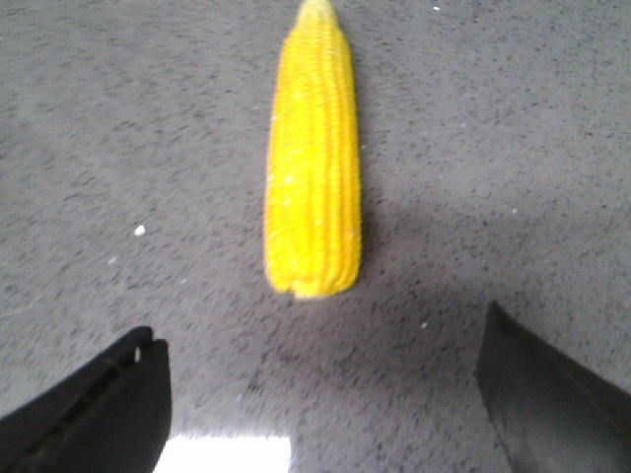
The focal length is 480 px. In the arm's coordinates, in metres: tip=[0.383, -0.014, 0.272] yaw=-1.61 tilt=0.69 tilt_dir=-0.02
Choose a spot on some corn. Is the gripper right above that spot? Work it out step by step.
Corn: at (312, 197)
Where the gripper would land: (329, 376)
Error right in the picture ~ -0.005 m
Error up in the picture ~ 0.087 m
Picture right, in the arm's axes = (cos(yaw), sin(yaw)) = (cos(-1.61), sin(-1.61)) = (-0.039, -0.999)
Picture up, in the arm's axes = (-sin(yaw), cos(yaw)) = (0.999, -0.039)
Move = error right * picture right + error up * picture up = -0.005 * (-0.039, -0.999) + 0.087 * (0.999, -0.039) = (0.087, 0.002) m
New position = tip + move = (0.383, -0.014) + (0.087, 0.002) = (0.470, -0.012) m
Distance to move = sqrt(0.087**2 + 0.002**2) = 0.087 m
Lined up (within 0.02 m)? 0.087 >= 0.02, so no
